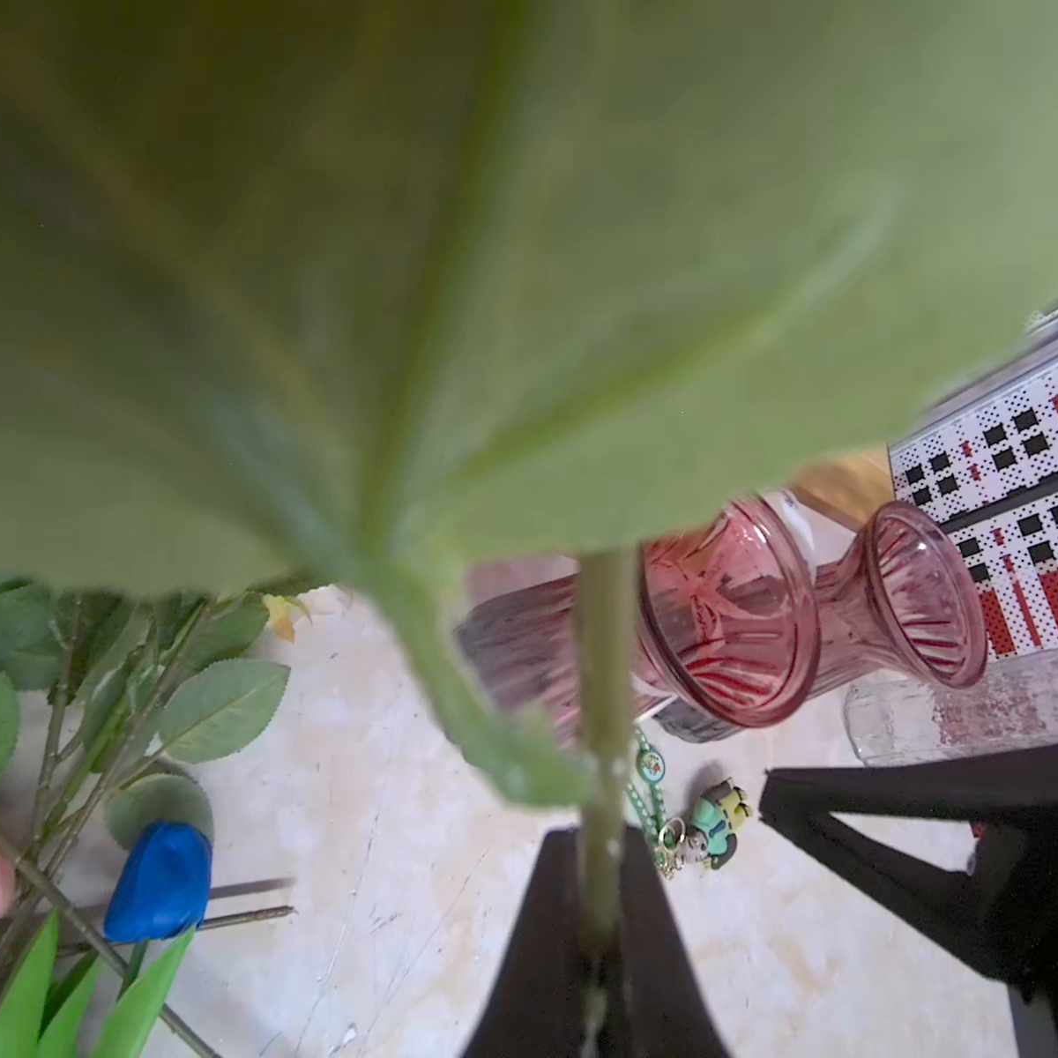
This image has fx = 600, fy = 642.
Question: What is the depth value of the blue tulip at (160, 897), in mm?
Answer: About 239mm.

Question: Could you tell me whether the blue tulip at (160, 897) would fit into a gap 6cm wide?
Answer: yep

